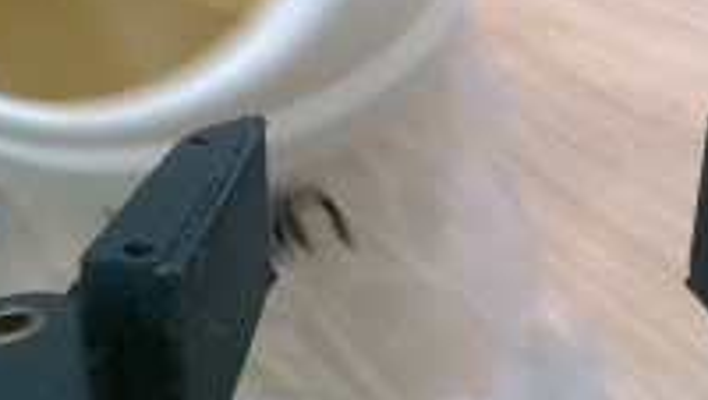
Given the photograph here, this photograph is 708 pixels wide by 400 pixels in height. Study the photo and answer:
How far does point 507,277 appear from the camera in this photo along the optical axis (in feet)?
0.688

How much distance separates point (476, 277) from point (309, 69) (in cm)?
7.6

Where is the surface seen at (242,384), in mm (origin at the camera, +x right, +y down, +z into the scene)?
(-26, 43, 192)

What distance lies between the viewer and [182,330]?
75 mm

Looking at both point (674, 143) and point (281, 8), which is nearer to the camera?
point (281, 8)

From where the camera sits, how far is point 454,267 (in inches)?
7.52

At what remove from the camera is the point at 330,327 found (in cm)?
18.1

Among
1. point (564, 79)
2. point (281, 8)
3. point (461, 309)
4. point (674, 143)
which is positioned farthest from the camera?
point (564, 79)

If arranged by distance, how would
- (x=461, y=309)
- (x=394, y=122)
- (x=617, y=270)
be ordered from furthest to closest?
1. (x=617, y=270)
2. (x=461, y=309)
3. (x=394, y=122)

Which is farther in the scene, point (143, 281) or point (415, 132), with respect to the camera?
point (415, 132)

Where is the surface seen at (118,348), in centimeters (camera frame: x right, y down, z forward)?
(-2.2, 1.4, 7.5)

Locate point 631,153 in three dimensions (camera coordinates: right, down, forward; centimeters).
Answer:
(11.7, -1.9, 31.5)

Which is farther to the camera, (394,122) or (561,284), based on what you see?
(561,284)

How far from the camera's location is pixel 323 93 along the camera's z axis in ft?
0.503

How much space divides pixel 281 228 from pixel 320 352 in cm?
3.3

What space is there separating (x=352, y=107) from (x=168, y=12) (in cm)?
12.4

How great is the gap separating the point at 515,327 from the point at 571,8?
24.5cm

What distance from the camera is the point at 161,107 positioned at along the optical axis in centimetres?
14.8

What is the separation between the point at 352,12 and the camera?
150 mm

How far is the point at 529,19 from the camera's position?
0.398 m

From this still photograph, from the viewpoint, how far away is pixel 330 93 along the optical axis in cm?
15.4

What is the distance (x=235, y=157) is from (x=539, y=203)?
0.228 m

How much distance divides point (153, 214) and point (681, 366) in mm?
212
